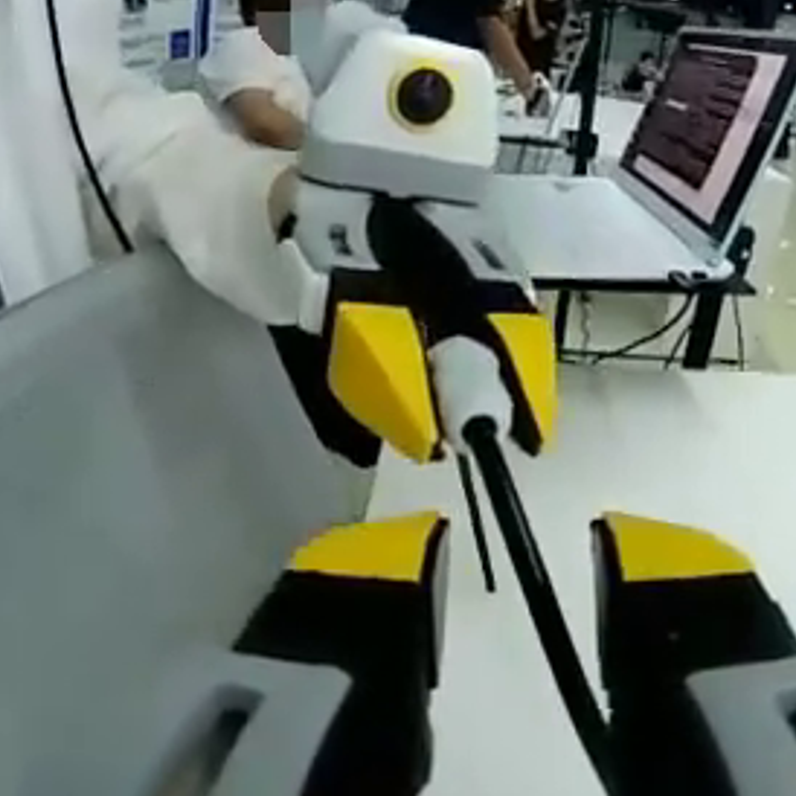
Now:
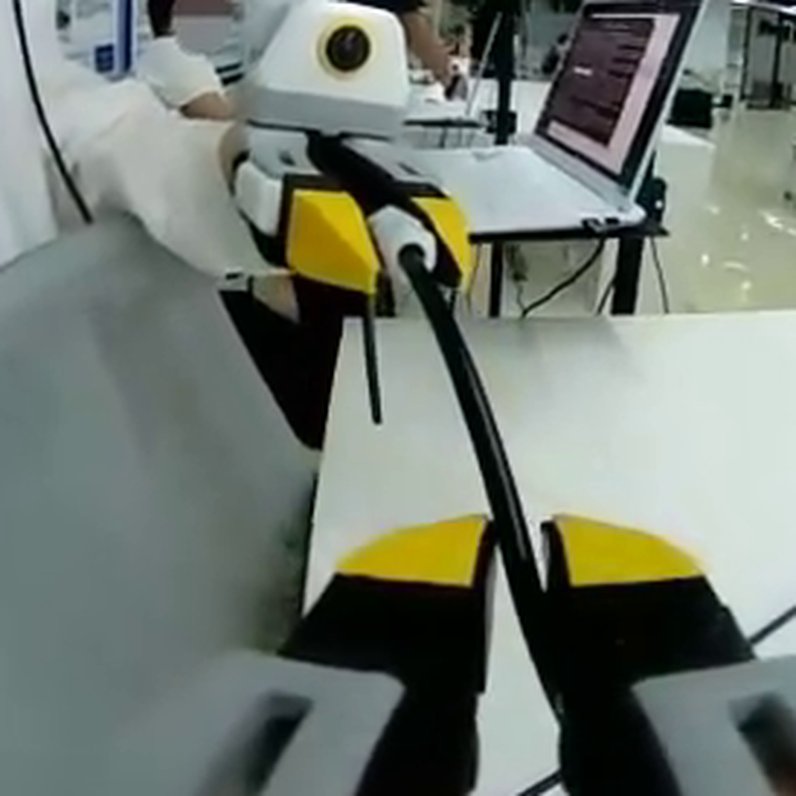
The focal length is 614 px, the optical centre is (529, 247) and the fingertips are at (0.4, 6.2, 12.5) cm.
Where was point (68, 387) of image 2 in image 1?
[91, 435]
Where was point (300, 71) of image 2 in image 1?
[367, 119]
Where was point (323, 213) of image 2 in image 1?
[372, 346]
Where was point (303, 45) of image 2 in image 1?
[371, 88]
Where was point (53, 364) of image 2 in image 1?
[78, 407]
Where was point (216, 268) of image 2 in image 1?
[260, 312]
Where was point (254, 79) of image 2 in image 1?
[313, 123]
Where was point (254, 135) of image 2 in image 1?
[306, 195]
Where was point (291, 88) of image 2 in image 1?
[356, 140]
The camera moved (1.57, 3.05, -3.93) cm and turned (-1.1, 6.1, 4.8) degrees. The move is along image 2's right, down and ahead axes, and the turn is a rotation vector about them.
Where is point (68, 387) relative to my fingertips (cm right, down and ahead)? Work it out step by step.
Same point in image 1: (91, 435)
Lens distortion: too large to triangulate
Depth ≈ 24.3 cm
Right of the camera ≈ -23.6 cm
Down from the camera ≈ 7.2 cm
Offset = (right, down, depth) - fingertips = (-23.6, 7.2, 24.3) - (0.4, 6.2, 12.5) = (-24.0, 1.0, 11.8) cm
Between the fingers? no
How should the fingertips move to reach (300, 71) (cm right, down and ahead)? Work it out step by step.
Same point in image 1: (367, 119)
Lens distortion: too large to triangulate
Depth ≈ 25.4 cm
Right of the camera ≈ -10.2 cm
Down from the camera ≈ -7.9 cm
Offset = (right, down, depth) - fingertips = (-10.2, -7.9, 25.4) - (0.4, 6.2, 12.5) = (-10.6, -14.1, 12.9) cm
Between the fingers? no
